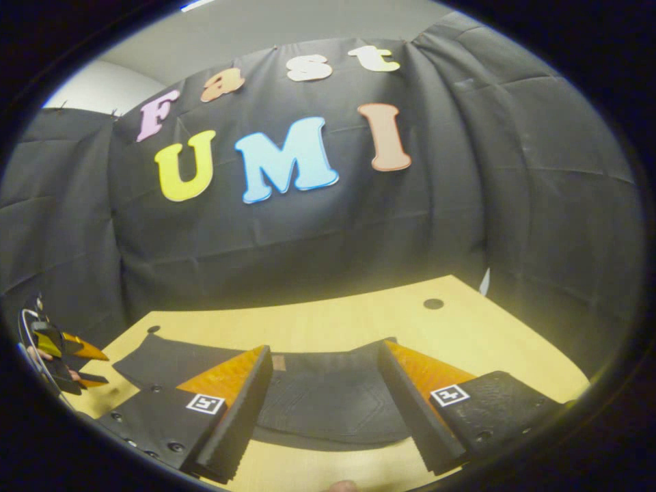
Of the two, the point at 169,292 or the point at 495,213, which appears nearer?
the point at 495,213

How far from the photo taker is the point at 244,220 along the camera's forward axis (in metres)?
0.82

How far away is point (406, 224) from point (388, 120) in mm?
460

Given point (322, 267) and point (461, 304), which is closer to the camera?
point (461, 304)

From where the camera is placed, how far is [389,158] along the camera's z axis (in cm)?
74.6

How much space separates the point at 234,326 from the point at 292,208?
0.50 m

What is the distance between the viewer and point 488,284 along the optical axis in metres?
0.74

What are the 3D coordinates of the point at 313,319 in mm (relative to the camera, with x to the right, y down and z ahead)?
(-37, 229, 594)

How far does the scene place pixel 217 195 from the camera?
80.2cm

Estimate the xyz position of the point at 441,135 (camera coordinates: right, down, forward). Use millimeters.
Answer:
(433, -486, 686)

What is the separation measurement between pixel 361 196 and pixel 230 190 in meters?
0.50

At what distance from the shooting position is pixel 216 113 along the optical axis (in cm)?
73.6

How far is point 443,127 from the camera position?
672mm

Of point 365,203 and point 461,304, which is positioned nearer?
point 461,304

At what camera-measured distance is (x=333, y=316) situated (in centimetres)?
59.4

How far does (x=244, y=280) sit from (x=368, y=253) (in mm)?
506

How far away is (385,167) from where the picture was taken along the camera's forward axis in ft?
2.48

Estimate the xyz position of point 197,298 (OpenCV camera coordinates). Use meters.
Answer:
(-0.601, 0.261, 0.885)

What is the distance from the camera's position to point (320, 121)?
2.404 feet

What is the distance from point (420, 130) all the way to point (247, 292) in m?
1.01

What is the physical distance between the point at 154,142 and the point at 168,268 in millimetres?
731
